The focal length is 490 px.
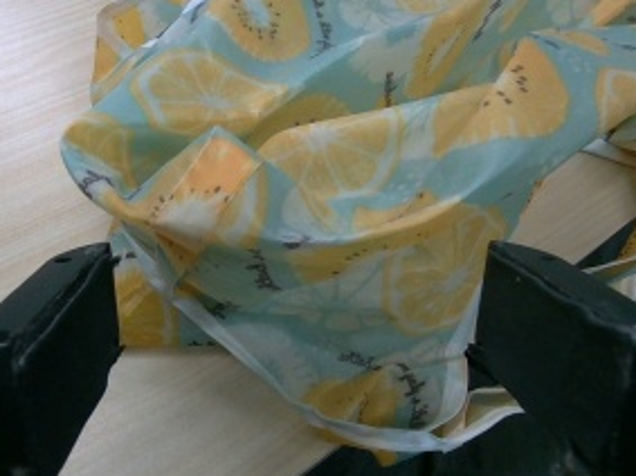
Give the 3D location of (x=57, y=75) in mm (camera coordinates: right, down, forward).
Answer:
(-173, -108, 304)

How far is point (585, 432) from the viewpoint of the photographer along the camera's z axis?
76mm

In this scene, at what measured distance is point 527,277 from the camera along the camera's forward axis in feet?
0.289

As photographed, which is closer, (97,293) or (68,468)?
(97,293)

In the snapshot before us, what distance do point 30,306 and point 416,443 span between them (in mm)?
140

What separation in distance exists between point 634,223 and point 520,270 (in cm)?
20.0

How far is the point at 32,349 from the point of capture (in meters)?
0.065

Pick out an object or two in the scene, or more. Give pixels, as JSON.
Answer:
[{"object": "bag", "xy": [347, 133]}]

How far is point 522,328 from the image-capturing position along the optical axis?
0.293 ft

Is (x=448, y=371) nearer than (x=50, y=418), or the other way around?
(x=50, y=418)

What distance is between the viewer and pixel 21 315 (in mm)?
68

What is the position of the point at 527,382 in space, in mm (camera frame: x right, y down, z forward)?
(36, 25, 89)

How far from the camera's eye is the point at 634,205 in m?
0.254

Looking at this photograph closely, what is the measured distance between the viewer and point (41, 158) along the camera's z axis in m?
0.261

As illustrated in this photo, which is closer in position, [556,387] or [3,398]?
[3,398]

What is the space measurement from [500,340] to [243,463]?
0.120 meters

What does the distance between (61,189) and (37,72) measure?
114 mm

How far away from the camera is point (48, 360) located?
0.069 m
